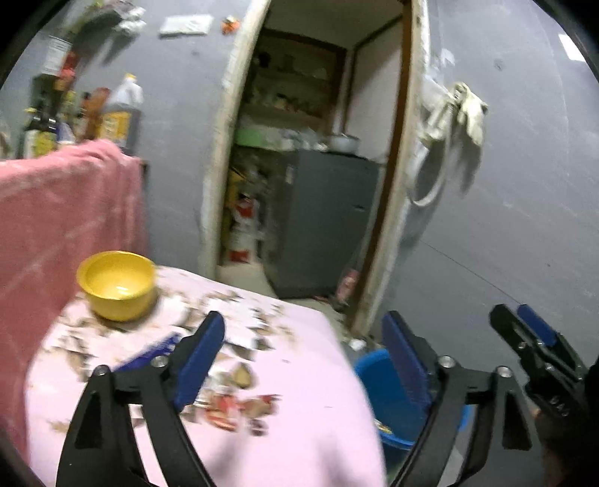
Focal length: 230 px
Query: What's the range from the camera to the point at (x=293, y=396)?
Result: 24.6cm
Query: distance camera the point at (x=360, y=200)
Result: 121.4cm
Query: I need to know which of the point at (x=233, y=285) and the point at (x=214, y=307) is farther from the camera.
Result: The point at (x=233, y=285)
Query: Judging by depth only, is the point at (x=212, y=393) nearer to the viewer than the point at (x=222, y=324)? Write 1 for yes and 0 for no.
Result: 0
Query: From where this photo was taken, how far away is the point at (x=269, y=310)?
Result: 38.6cm
